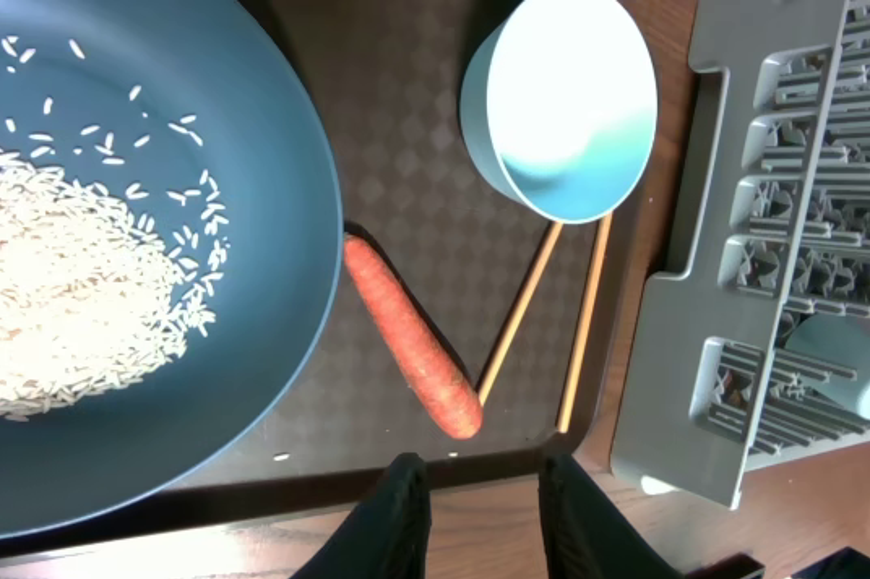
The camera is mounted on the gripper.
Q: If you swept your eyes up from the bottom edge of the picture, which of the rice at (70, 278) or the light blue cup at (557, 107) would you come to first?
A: The rice
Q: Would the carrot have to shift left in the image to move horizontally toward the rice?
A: Yes
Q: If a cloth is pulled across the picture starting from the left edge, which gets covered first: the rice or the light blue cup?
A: The rice
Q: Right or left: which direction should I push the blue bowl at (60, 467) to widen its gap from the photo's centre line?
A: Left
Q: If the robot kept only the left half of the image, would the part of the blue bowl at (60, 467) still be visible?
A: Yes
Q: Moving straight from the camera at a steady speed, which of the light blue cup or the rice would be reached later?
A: The light blue cup
